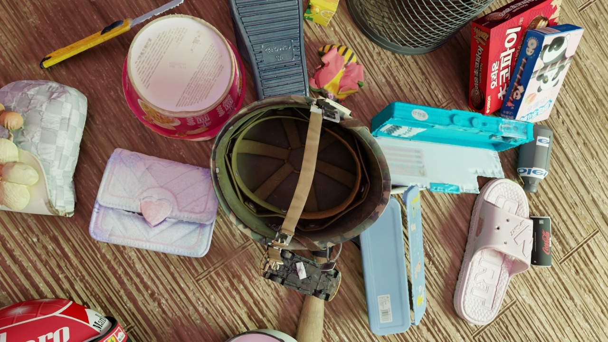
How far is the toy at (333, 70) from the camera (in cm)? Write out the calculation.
Endpoints: (338, 44), (338, 101)
Physical size ≈ 8.8 cm
Apparent size = 101 − 44 = 57 px
Focal length ≈ 440 px
Depth = focal length × physical size ÷ apparent size = 440 × 8.8 ÷ 57 = 67.9 cm
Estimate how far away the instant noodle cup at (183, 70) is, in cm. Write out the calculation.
Endpoints: (183, 14), (183, 139)
Physical size ≈ 17.4 cm
Apparent size = 139 − 14 = 125 px
Depth = focal length × physical size ÷ apparent size = 440 × 17.4 ÷ 125 = 61.2 cm
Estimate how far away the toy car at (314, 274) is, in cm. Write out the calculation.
Endpoints: (262, 258), (338, 288)
Physical size ≈ 11.4 cm
Apparent size = √((338 − 262)² + (288 − 258)²) = 82 px
Depth = focal length × physical size ÷ apparent size = 440 × 11.4 ÷ 82 = 61.2 cm
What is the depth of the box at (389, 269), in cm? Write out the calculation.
Endpoints: (390, 196), (400, 333)
Physical size ≈ 19.8 cm
Apparent size = √((400 − 390)² + (333 − 196)²) = 137 px
Depth = focal length × physical size ÷ apparent size = 440 × 19.8 ÷ 137 = 63.6 cm
